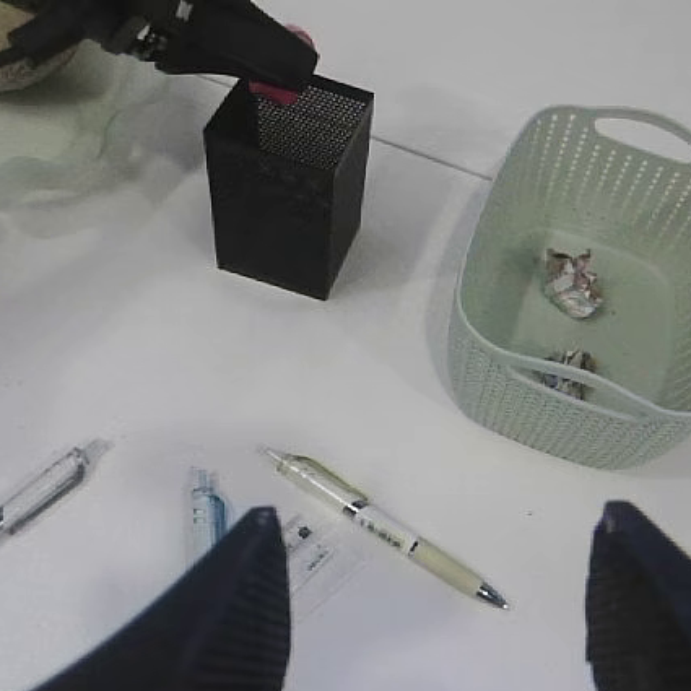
- The black pen holder at (283, 163) sits on which side of the fingers, left or right?
- Left
- if the hand moves 70 centimetres straight ahead, does it still fall short of the black pen holder at (283, 163)
Write 1 for yes and 0 for no.
- 0
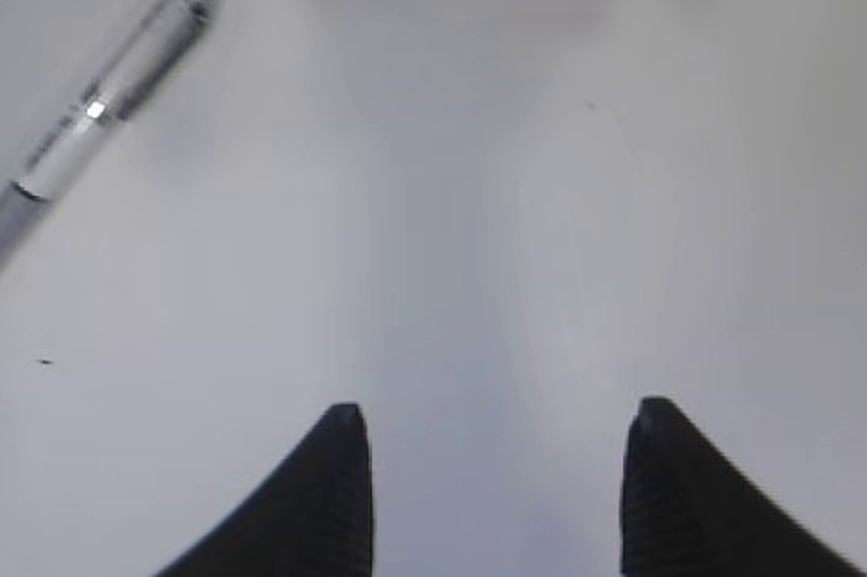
- The pen at (175, 22) sits on which side of the fingers, left or right?
- Left
- if the hand moves 30 centimetres straight ahead, does it still fall short of the pen at (175, 22)
Write 1 for yes and 0 for no.
- 0
